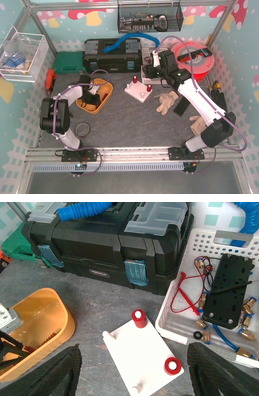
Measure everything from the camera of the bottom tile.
Q1. distance the white peg board at (142, 351) and the white basket at (173, 319)
[A] 18.6 cm [B] 6.6 cm [C] 3.9 cm [D] 11.0 cm
A1. D

Q2. Which of pixel (245, 349) or pixel (162, 296) is the shorter distance from the camera?
[A] pixel (162, 296) [B] pixel (245, 349)
A2. B

Q3. If I'm looking through this camera, how far away is the white peg board at (142, 351)?
[A] 35.2 cm [B] 72.0 cm [C] 147.0 cm
A3. A

